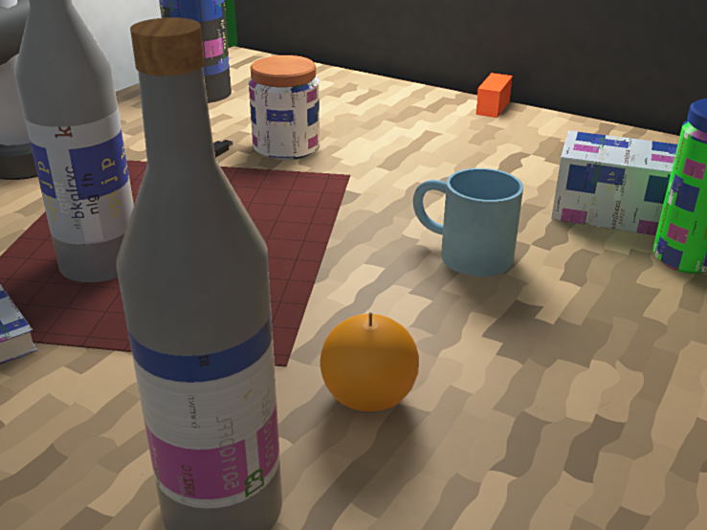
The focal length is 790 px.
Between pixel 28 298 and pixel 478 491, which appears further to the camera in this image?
pixel 28 298

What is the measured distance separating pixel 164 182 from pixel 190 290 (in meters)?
0.052

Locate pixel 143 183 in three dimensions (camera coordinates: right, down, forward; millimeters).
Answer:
(-100, -39, 373)

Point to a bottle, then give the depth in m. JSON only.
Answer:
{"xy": [198, 312], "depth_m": 0.376}

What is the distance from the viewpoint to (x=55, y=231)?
0.698 m

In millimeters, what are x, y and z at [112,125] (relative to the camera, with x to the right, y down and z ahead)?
(-203, -117, 664)

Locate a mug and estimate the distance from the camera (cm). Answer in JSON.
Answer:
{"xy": [475, 221], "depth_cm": 70.2}

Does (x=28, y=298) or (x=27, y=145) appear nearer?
(x=28, y=298)

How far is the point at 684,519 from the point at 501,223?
0.981 feet

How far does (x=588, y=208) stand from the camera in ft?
2.644

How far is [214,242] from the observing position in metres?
0.371

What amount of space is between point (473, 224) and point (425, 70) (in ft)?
1.845

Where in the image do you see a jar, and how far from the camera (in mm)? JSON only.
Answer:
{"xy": [700, 190], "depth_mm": 690}

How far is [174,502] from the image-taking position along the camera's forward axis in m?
0.453

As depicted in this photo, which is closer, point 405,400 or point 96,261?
point 405,400

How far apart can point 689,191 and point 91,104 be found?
0.517m

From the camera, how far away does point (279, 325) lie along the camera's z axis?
0.660 metres

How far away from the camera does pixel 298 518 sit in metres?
0.491

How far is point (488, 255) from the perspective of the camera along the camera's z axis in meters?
0.719

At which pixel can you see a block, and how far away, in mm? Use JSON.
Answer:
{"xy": [494, 95], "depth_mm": 1058}

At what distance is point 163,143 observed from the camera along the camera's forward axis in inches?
13.95
